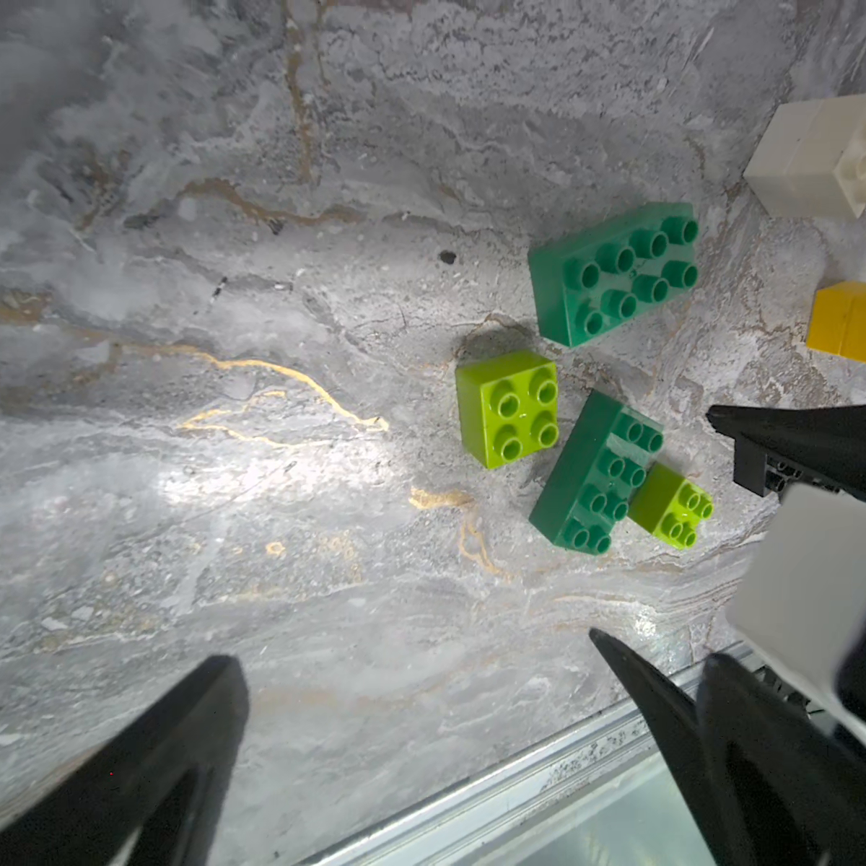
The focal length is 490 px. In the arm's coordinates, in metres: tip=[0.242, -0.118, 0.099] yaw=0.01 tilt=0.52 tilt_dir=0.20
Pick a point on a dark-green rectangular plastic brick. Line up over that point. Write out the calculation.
Dark-green rectangular plastic brick: pixel (610, 272)
Going straight down, the gripper lands at: (348, 484)
Gap right in the image ≈ 0.090 m
Gap up in the image ≈ 0.063 m
Image right, in the arm's axes = (cos(yaw), sin(yaw)) = (cos(0.01), sin(0.01)) = (1.000, 0.010)
Image up, in the arm's axes = (-sin(yaw), cos(yaw)) = (-0.010, 1.000)
Move = gap right · image right + gap up · image up = 0.090 · (1.000, 0.010) + 0.063 · (-0.010, 1.000) = (0.089, 0.064) m
New position = tip + move = (0.242, -0.118) + (0.089, 0.064) = (0.331, -0.054) m
Distance to move = √(0.089² + 0.064²) = 0.110 m
Already lined up (within 0.02 m)? 0.110 ≥ 0.02, so no
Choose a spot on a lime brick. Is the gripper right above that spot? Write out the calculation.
Lime brick: pixel (667, 509)
Going straight down, the gripper lands at: (348, 484)
Gap right in the image ≈ 0.146 m
Gap up in the image ≈ -0.045 m
Image right, in the arm's axes = (cos(yaw), sin(yaw)) = (cos(0.01), sin(0.01)) = (1.000, 0.010)
Image up, in the arm's axes = (-sin(yaw), cos(yaw)) = (-0.010, 1.000)
Move = gap right · image right + gap up · image up = 0.146 · (1.000, 0.010) + (-0.045) · (-0.010, 1.000) = (0.146, -0.044) m
New position = tip + move = (0.242, -0.118) + (0.146, -0.044) = (0.388, -0.162) m
Distance to move = √(0.146² + (-0.044)²) = 0.152 m
Lined up (within 0.02 m)? 0.152 ≥ 0.02, so no
